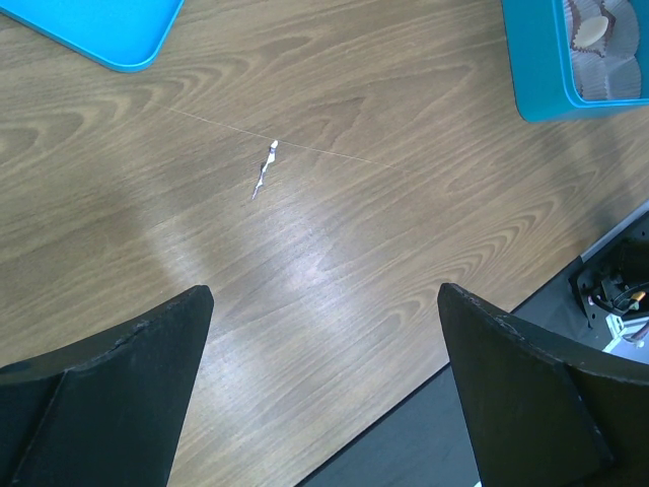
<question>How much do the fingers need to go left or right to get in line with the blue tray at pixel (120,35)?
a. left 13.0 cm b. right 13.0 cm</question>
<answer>a.</answer>
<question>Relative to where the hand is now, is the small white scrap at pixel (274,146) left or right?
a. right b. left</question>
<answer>b.</answer>
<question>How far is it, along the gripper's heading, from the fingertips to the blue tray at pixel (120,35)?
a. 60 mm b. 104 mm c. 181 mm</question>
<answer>c.</answer>
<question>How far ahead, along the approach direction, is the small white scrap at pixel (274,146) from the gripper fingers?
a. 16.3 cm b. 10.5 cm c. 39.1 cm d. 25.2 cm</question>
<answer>a.</answer>
